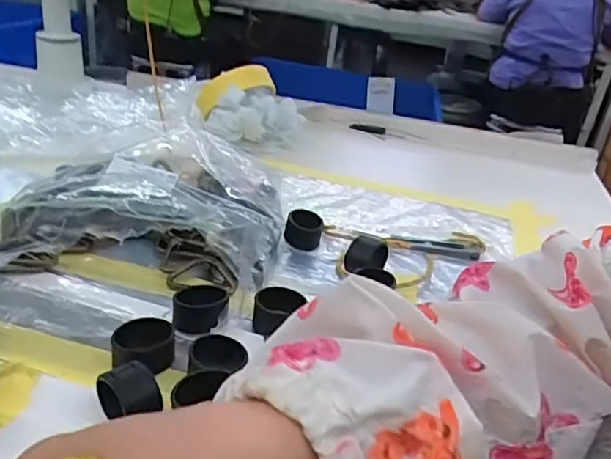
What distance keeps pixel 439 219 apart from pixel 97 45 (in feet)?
8.379

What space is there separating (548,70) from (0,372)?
2.492m

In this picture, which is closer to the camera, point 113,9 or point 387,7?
point 387,7

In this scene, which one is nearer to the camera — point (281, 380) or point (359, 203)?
point (281, 380)

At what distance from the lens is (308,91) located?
2.358 meters

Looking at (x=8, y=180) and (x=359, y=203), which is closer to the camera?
(x=8, y=180)

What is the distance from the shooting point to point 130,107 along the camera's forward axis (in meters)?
0.651

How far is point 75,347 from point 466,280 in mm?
201

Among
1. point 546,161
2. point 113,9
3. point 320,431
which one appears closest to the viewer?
point 320,431

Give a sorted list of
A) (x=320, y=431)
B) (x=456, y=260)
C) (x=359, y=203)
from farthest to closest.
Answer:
(x=359, y=203) → (x=456, y=260) → (x=320, y=431)

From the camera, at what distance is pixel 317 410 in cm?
16.7

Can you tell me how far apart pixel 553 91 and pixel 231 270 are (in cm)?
244.8

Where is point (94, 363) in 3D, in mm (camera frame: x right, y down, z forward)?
(-107, 68, 294)

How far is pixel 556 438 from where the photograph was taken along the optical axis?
0.212 m

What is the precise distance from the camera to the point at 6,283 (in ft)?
1.116

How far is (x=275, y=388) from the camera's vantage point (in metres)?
0.174

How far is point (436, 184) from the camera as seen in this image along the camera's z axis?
28.68 inches

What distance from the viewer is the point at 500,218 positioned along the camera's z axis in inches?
21.03

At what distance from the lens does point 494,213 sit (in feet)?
1.778

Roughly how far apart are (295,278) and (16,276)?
17.1cm

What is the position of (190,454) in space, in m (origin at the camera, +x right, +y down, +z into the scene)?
(-0.030, 0.058, 0.150)

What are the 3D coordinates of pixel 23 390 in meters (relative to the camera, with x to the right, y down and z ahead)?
(-0.133, 0.076, 0.274)

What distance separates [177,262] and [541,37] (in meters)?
2.352
